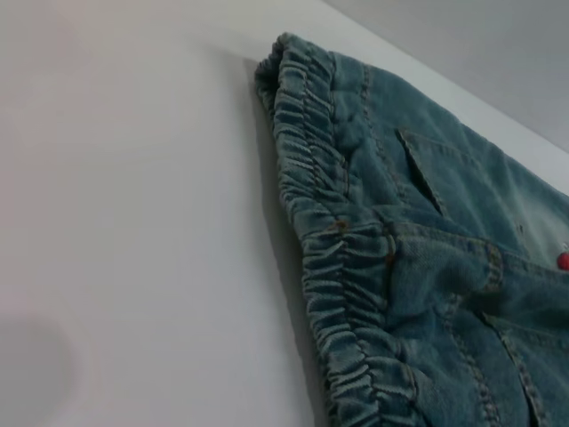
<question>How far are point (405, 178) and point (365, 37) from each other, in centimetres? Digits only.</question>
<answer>21.7</answer>
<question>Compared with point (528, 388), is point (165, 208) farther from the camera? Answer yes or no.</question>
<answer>no</answer>
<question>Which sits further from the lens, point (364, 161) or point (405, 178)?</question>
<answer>point (405, 178)</answer>
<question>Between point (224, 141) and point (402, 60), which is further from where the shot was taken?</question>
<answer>point (402, 60)</answer>
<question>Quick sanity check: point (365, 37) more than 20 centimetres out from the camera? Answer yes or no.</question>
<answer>yes</answer>
